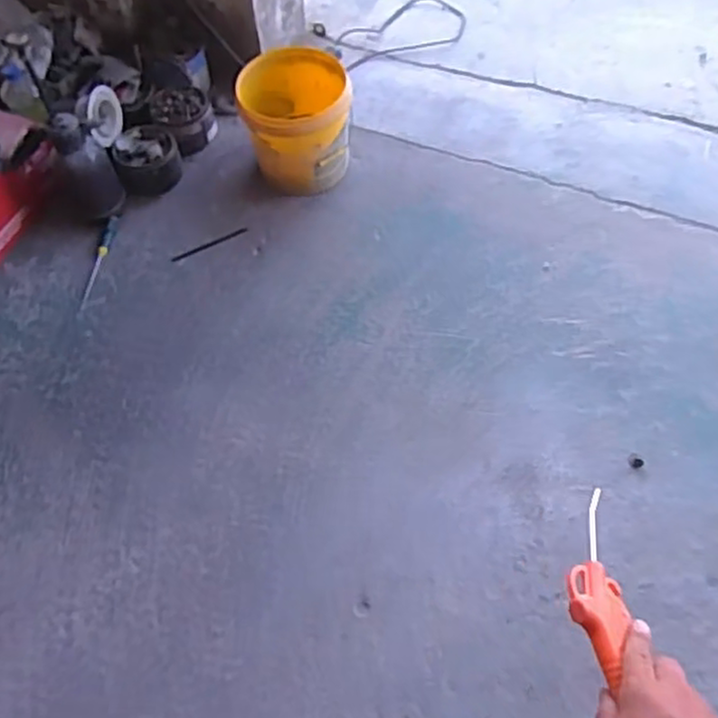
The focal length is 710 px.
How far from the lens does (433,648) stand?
1208 mm

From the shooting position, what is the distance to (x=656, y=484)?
4.378 ft

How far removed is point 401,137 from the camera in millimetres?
1782

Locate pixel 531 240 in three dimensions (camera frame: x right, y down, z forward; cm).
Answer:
(39.6, -28.1, 161.1)

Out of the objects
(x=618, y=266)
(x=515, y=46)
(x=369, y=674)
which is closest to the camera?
(x=369, y=674)

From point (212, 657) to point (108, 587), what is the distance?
226mm

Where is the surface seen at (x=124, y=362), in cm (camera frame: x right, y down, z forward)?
(-49.4, -0.2, 149.7)

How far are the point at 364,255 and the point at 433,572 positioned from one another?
70.0 cm

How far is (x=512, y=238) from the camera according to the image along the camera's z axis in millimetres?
1613

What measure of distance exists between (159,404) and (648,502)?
37.05 inches

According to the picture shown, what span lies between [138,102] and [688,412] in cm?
148.7

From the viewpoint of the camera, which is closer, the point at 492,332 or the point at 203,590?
the point at 203,590

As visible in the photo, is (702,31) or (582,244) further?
(702,31)

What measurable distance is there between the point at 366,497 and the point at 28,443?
67.7 centimetres

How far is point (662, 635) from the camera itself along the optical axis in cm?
121.9

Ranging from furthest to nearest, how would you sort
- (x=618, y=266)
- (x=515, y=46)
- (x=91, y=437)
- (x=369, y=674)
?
(x=515, y=46) > (x=618, y=266) > (x=91, y=437) > (x=369, y=674)

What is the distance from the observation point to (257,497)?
1.37 m

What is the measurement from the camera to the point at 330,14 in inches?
84.17

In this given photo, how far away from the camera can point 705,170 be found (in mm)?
1680

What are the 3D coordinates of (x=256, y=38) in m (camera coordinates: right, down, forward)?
(-0.270, -0.843, 1.755)

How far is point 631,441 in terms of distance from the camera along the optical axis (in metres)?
1.37

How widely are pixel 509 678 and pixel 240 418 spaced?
65.0 centimetres

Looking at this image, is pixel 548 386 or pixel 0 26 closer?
pixel 548 386
